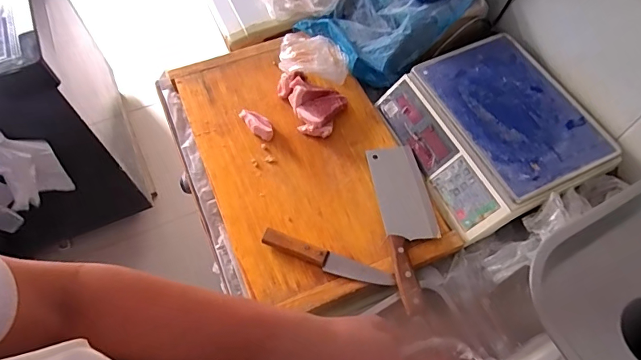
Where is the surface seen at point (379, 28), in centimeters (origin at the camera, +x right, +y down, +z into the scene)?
(12.7, -32.8, 90.7)

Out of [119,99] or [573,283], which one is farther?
[119,99]

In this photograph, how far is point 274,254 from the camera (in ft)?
2.326

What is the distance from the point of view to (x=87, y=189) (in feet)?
4.234

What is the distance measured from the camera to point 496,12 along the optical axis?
0.955m

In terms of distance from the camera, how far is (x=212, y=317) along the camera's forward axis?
42.1cm

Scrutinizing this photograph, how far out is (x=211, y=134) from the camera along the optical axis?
2.805 feet

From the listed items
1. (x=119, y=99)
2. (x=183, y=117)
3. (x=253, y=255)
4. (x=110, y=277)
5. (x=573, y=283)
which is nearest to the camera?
(x=573, y=283)

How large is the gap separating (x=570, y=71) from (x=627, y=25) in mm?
130

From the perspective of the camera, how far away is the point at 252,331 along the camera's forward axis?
43.2 centimetres

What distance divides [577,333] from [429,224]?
403 millimetres

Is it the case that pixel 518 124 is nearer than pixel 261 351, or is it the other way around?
pixel 261 351

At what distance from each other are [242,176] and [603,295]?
0.598 meters

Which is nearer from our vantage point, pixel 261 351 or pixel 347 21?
pixel 261 351

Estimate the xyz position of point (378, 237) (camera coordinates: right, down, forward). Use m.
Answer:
(0.100, 0.099, 0.722)

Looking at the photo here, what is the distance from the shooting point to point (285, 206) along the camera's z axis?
76.2 cm

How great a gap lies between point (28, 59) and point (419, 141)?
2.970ft

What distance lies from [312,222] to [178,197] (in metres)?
1.237

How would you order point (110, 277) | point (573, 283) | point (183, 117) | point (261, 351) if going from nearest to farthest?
point (573, 283)
point (110, 277)
point (261, 351)
point (183, 117)

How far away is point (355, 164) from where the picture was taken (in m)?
0.803

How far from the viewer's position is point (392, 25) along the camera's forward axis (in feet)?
2.915

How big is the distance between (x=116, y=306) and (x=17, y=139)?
3.217ft

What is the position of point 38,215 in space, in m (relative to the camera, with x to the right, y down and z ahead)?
(-0.859, 0.108, 1.279)
